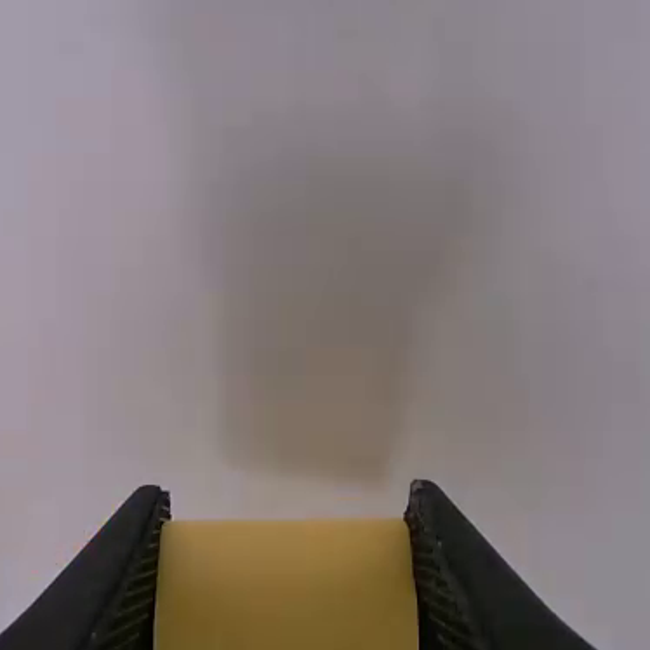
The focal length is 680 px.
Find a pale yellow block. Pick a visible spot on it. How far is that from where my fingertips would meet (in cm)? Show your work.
Where the fingertips would meet: pixel (285, 522), depth ≈ 9.5 cm
Pale yellow block: pixel (306, 602), depth ≈ 8.2 cm
Forward = object depth - fingertip depth = 8.2 - 9.5 = -1.3 cm
Right of the fingertips ≈ 0.3 cm
Down from the fingertips ≈ 0.5 cm
Distance = sqrt(forward^2 + right^2 + down^2) = sqrt((-1.3)^2 + 0.3^2 + 0.5^2) = 1.4 cm
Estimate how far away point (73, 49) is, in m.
0.10
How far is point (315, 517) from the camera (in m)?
0.14
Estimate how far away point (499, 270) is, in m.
0.11
